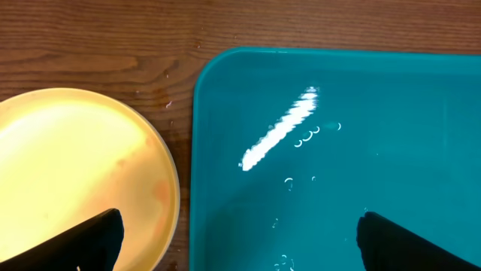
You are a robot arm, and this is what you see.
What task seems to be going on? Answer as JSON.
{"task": "unclear; the gripper is open above a table and holding nothing visible"}

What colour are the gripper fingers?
Black

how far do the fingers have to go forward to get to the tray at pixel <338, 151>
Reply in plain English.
Close to 0.139 metres.

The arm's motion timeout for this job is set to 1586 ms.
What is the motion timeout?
1586 ms

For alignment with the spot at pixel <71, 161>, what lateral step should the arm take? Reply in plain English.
Looks like 0.155 metres to the left.

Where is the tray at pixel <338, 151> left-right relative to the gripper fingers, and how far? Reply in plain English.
I'd say 0.096 metres to the right.

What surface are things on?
They are on a brown wooden surface.

